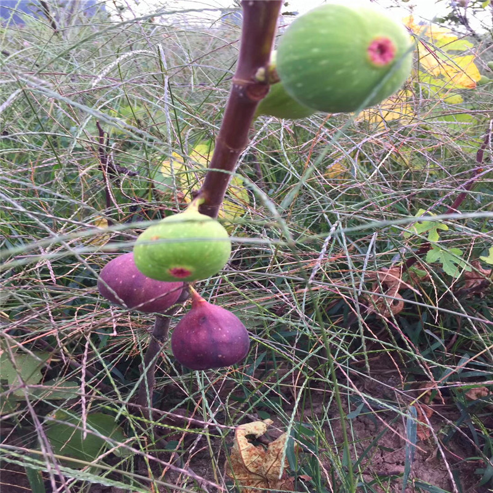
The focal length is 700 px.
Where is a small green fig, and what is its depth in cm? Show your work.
Pixel: (183, 248)
Opposite edges: (134, 257), (228, 238)
Span in pixels = √((228 - 134)² + (257 - 238)²) = 96 px
True span ≈ 4.0 cm
Distance = focal length · true span / span in pixels = 700 · 4.0 / 96 = 29.2 cm
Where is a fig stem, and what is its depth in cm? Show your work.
Pixel: (153, 360)
Opposite edges: (144, 416), (183, 289)
Span in pixels = √((183 - 144)² + (416 - 289)²) = 133 px
True span ≈ 8.0 cm
Distance = focal length · true span / span in pixels = 700 · 8.0 / 133 = 42.1 cm
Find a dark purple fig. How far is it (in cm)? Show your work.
Pixel: (135, 286)
Opposite edges: (100, 273), (176, 301)
Span in pixels = √((176 - 100)² + (301 - 273)²) = 81 px
True span ≈ 4.1 cm
Distance = focal length · true span / span in pixels = 700 · 4.1 / 81 = 35.4 cm
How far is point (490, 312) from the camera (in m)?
0.553
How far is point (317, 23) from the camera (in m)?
0.260
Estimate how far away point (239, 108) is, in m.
0.288
